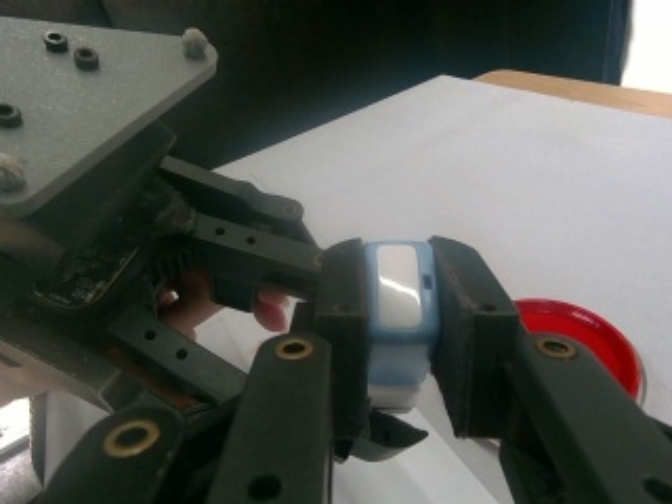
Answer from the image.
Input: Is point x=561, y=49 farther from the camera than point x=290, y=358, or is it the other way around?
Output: point x=561, y=49
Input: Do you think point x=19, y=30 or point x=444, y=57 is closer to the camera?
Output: point x=19, y=30
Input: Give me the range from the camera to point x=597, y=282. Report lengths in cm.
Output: 24.3cm
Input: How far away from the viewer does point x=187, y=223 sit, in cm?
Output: 13.9cm
